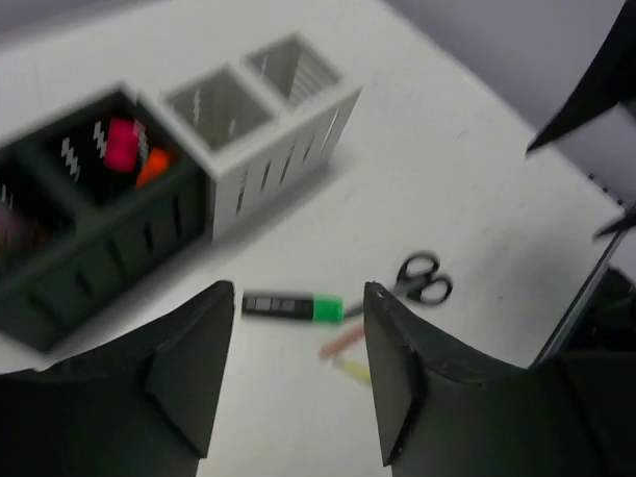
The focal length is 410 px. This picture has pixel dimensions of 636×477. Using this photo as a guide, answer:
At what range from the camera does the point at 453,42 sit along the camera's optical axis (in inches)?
28.51

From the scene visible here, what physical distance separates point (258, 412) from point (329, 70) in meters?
0.345

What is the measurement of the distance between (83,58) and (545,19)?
652 mm

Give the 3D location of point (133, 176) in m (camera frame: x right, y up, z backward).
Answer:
(-0.172, 0.058, -0.377)

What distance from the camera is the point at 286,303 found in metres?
0.417

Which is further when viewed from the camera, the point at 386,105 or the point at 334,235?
the point at 386,105

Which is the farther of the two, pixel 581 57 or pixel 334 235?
pixel 581 57

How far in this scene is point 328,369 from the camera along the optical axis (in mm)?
411

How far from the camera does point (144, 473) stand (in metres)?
0.076

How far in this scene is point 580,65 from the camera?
2.015 ft

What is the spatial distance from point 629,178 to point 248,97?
2.052 ft

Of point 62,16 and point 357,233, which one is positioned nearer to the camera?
point 357,233

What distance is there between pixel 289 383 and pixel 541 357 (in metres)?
0.304

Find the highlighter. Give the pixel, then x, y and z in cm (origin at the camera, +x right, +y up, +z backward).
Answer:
(294, 306), at (-2.5, -7.0, -41.7)

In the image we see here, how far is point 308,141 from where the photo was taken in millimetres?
423

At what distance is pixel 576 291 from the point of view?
21.18 inches

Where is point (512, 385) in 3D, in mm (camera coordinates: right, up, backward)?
(20, -15, -42)

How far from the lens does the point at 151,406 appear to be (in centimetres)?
7.6
